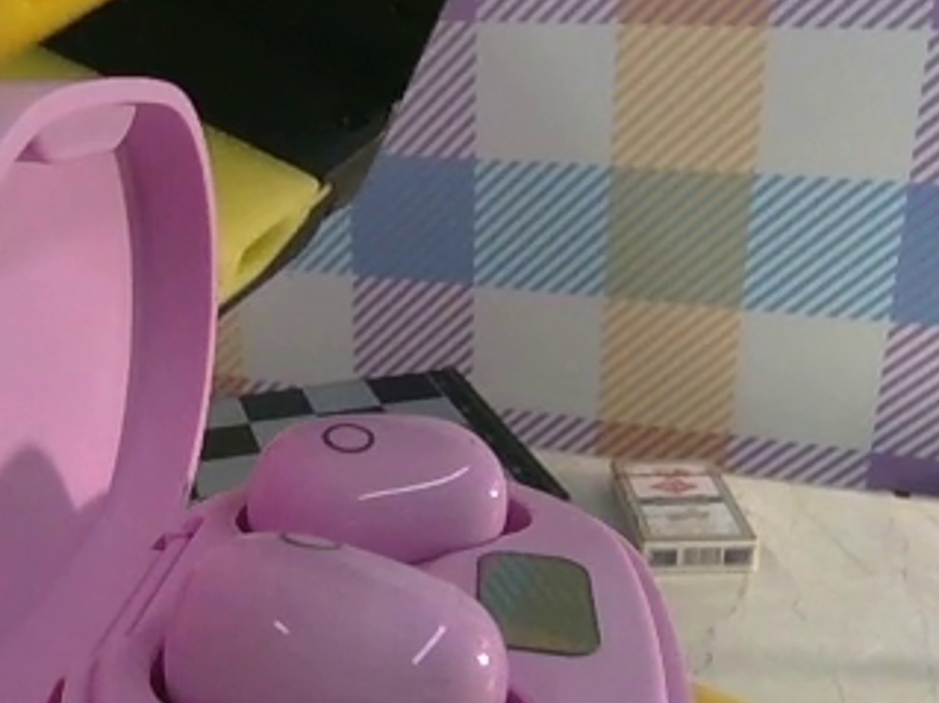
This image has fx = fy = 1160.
Input: If this photo were cut into a left photo and a right photo, which one, right or left, would the small box at column 690, row 525 mostly fit into?
Output: right
Input: Which side, left or right, should the arm veer to avoid clipping the pink case at column 1, row 342?
Output: right
